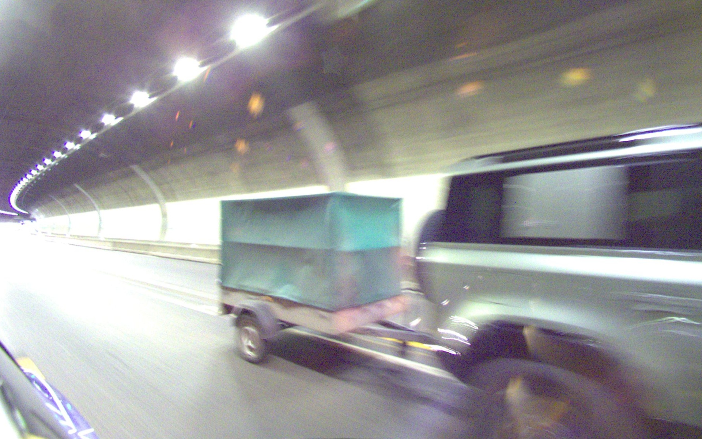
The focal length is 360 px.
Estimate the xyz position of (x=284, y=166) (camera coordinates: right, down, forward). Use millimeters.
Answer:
(-3020, -2480, 18062)

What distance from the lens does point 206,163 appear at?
72.2ft

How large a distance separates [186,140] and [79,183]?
27.5 m

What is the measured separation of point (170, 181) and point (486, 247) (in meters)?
28.3

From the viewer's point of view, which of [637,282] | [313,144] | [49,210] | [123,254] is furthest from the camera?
[49,210]

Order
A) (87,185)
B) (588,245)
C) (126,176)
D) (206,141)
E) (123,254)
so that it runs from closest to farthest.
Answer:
(588,245), (123,254), (206,141), (126,176), (87,185)

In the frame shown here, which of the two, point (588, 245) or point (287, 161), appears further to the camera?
point (287, 161)

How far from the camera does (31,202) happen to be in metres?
75.5

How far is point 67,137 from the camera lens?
1064 inches

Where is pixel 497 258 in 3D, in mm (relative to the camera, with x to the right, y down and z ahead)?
(822, 214, 1975)

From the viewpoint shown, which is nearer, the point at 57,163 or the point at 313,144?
the point at 313,144

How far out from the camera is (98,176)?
34.8 meters

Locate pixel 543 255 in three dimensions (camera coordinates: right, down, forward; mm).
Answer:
(1021, 186, 1882)

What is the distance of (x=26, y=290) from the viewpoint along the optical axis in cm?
825

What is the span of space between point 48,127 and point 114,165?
220 inches

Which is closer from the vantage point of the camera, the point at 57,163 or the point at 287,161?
the point at 287,161

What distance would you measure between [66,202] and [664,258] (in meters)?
65.6

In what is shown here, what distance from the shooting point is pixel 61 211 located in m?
61.4

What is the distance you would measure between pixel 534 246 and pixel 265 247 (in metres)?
3.51

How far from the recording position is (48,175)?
43363mm

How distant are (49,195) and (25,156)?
2560 centimetres

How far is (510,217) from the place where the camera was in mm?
2054

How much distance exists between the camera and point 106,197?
127ft
